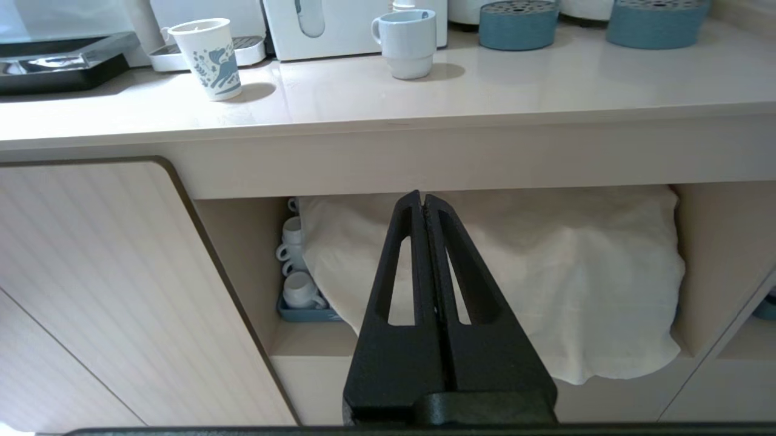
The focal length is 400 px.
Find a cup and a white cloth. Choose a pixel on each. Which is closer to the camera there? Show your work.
Cup: at (402, 29), depth ~ 49.3 cm
White cloth: at (575, 244), depth ~ 68.2 cm
Compare the depths: 49.3 < 68.2
Answer: cup
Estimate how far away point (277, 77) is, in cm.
58.7
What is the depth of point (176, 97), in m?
0.561
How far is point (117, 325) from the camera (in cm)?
72.0
